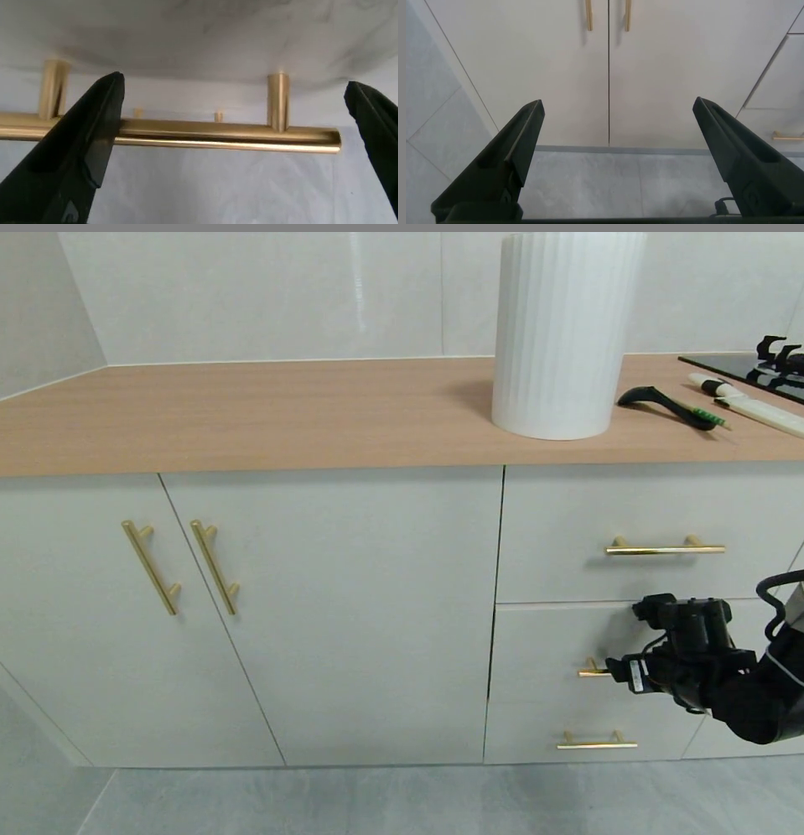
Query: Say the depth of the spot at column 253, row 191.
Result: Maybe 51.8cm.
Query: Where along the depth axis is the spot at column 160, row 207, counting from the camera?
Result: The camera is 51.5cm from the spot at column 160, row 207.
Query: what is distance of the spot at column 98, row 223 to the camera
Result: 51.4cm or so.
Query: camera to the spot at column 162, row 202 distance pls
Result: The camera is 51.5cm from the spot at column 162, row 202.
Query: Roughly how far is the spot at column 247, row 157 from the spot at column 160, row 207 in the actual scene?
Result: Estimated: 17.4cm.
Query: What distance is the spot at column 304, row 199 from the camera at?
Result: 52.0cm or so.
